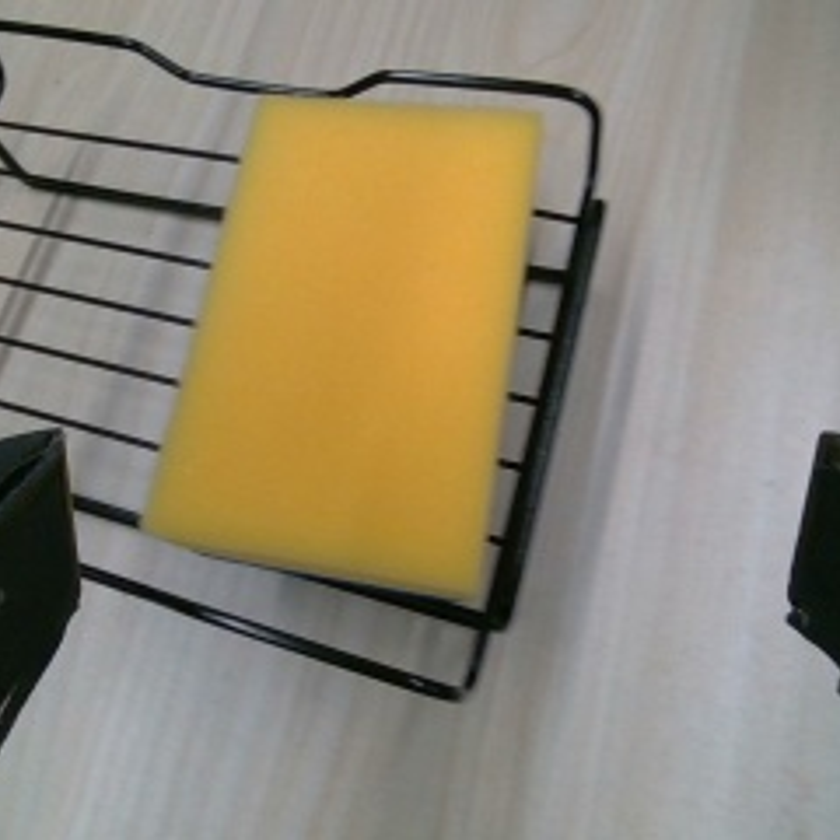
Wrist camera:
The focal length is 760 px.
Where would you grab the rack at (x=113, y=379), its left or right side, to pull it in toward the middle of the image?
(A) left
(B) right
B
Suppose the image is mirrored so that its left and right trade places. Is the rack at (x=113, y=379) then on the right or left side?
(A) left
(B) right
B
